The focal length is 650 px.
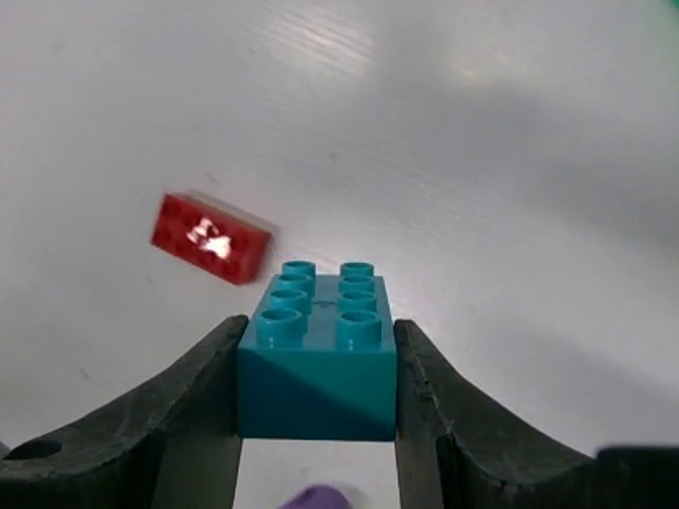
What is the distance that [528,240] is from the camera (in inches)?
12.52

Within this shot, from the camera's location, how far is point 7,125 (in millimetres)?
434

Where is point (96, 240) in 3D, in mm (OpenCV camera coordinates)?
(-155, -9, 413)

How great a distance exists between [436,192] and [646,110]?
0.105 m

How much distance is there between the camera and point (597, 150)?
0.304 m

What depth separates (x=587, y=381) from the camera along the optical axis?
0.313 metres

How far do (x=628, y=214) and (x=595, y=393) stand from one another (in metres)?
0.088

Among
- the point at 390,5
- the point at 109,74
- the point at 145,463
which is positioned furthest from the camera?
the point at 109,74

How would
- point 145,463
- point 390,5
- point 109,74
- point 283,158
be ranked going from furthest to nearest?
point 109,74 → point 283,158 → point 390,5 → point 145,463

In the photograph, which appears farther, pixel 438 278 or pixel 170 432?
pixel 438 278

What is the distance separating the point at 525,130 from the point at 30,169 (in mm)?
318

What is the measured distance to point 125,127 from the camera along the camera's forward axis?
39.9cm

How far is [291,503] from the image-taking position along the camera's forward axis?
0.355 m

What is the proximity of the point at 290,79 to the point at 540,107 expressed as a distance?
0.135 m

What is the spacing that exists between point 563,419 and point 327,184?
171 millimetres

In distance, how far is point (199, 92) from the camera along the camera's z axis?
37.8 centimetres

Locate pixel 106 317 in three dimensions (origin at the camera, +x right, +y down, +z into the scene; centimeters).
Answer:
(-15.0, 4.1, 41.5)

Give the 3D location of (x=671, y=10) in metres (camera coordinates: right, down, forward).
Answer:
(0.150, -0.110, 0.288)

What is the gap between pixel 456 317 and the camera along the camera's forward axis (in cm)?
33.4

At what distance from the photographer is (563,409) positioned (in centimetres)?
31.8

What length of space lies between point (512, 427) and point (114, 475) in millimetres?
49

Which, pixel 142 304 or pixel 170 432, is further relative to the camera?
pixel 142 304

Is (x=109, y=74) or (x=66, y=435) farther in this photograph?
(x=109, y=74)
